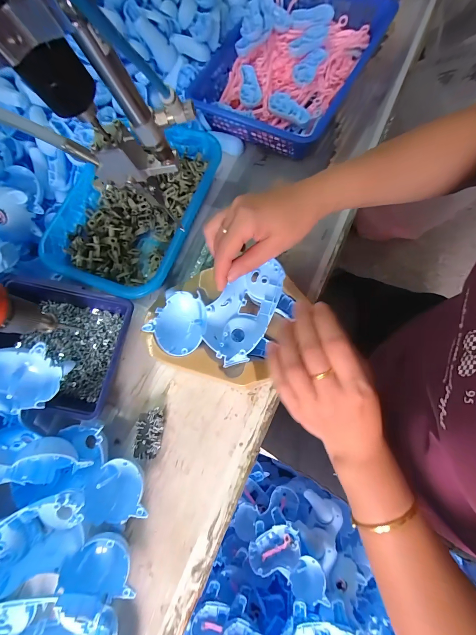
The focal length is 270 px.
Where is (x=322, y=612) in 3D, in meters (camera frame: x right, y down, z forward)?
(0.146, 0.509, 0.464)

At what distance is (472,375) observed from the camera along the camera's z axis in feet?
0.593

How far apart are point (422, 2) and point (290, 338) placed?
698 millimetres

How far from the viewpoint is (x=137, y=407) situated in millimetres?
347

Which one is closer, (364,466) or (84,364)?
(364,466)

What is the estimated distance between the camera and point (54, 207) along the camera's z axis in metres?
0.407

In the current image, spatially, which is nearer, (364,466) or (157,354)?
(364,466)

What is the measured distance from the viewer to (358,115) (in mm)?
429

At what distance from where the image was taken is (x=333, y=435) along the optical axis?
0.772ft

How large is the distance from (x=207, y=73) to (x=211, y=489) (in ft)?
1.935

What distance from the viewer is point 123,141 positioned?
0.167 m

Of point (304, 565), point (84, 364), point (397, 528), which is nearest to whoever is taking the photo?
point (397, 528)

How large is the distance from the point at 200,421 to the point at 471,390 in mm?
265

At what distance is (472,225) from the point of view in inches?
37.68

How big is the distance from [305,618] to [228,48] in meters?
0.951

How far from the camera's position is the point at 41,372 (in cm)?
29.3

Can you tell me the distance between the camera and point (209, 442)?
32.2 cm

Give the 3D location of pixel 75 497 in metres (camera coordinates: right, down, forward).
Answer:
(-0.172, 0.190, 0.284)

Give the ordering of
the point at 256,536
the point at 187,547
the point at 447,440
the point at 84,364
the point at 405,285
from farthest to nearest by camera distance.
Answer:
the point at 405,285
the point at 256,536
the point at 84,364
the point at 187,547
the point at 447,440

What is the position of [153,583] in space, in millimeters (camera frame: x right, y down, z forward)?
(-91, 286, 290)

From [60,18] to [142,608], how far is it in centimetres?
46.3

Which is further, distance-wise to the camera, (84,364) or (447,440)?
(84,364)

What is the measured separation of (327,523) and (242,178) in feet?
2.219
